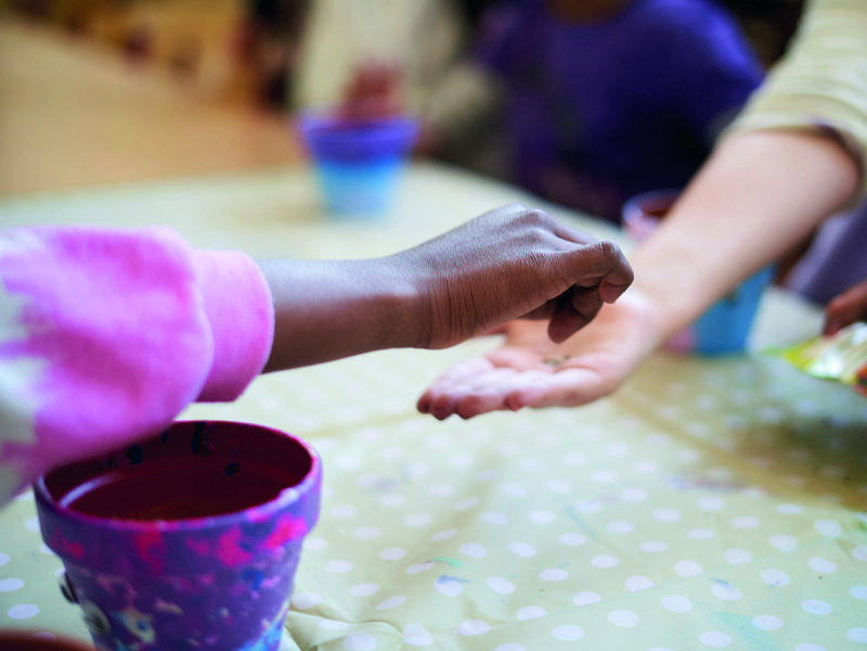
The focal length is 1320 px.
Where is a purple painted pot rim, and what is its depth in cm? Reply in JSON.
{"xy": [196, 522], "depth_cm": 52.8}
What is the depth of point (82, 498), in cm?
57.7
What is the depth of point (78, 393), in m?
0.53
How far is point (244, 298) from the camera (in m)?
0.58
